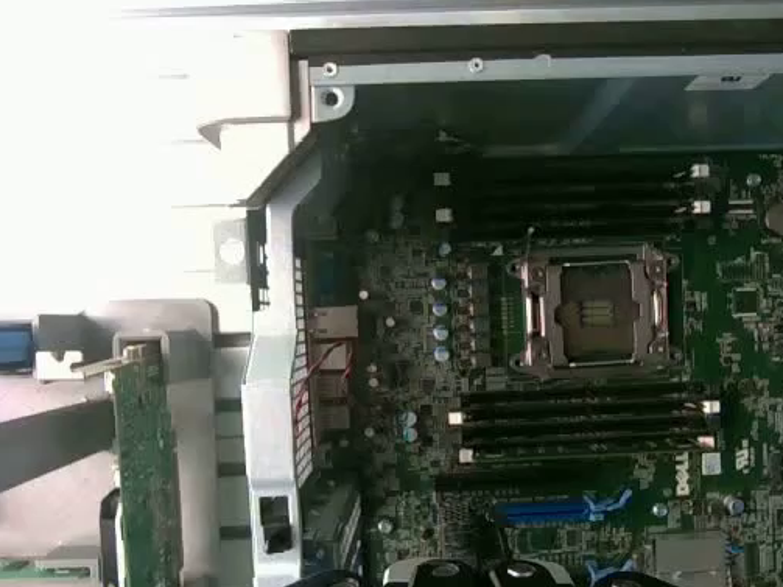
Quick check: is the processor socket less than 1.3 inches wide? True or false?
False.
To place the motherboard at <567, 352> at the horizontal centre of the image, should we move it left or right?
left
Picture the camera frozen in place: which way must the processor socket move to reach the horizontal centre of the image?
left
